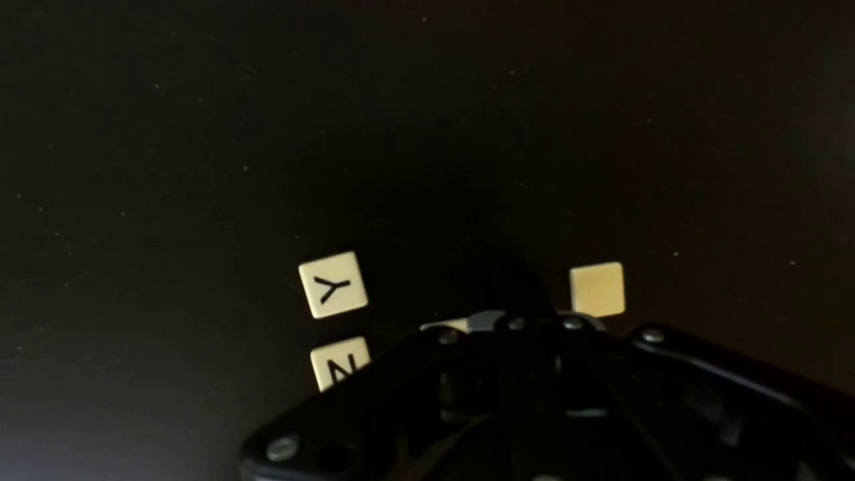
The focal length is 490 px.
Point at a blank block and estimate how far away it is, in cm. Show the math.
Location: (597, 288)
Endpoints: (570, 292), (625, 288)
Size in the image = √((625 - 570)² + (292 - 288)²) = 55 px
Actual size ≈ 2.1 cm
Depth = focal length · actual size / size in the image = 490 · 2.1 / 55 = 18.7 cm
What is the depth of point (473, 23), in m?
0.160
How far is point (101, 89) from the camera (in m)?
0.147
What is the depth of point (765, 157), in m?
0.183
